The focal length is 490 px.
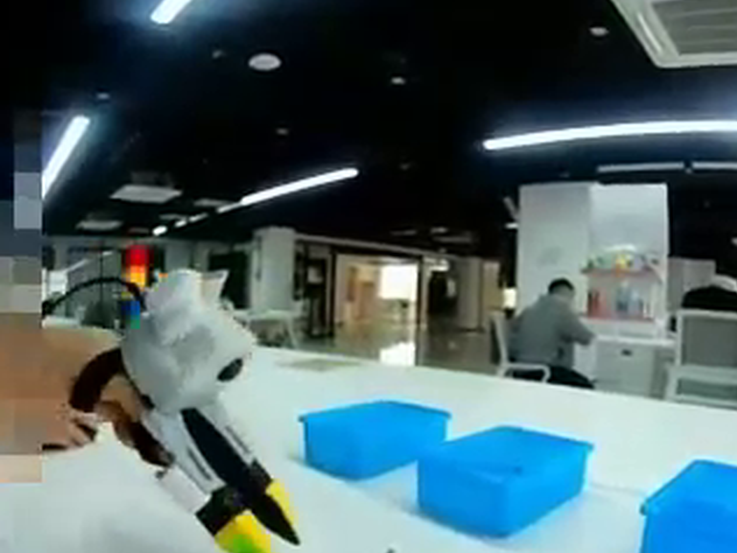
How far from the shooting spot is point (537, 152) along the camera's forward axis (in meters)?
4.561

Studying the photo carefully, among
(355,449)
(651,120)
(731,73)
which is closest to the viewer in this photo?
(355,449)

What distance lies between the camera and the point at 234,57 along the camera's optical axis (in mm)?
3219

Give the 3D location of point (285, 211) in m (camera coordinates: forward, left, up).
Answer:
(5.077, 0.863, 0.694)

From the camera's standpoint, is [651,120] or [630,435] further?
[651,120]

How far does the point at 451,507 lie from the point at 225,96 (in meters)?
4.037

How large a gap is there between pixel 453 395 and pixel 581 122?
11.056 ft

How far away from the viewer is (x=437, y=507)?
42.5 centimetres

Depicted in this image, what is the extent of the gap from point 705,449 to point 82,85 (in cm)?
428.2

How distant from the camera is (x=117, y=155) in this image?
458.9 cm

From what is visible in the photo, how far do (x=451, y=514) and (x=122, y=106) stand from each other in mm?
4380

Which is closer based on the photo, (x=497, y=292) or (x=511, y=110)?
(x=511, y=110)

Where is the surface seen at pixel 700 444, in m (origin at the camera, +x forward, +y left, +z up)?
(0.613, -0.522, -0.247)

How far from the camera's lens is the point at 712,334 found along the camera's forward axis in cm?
214.6

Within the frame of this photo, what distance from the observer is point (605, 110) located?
3.403m

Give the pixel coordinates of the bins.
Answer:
[500, 479]

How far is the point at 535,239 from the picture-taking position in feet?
15.042

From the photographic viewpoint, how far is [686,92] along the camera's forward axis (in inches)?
109.02
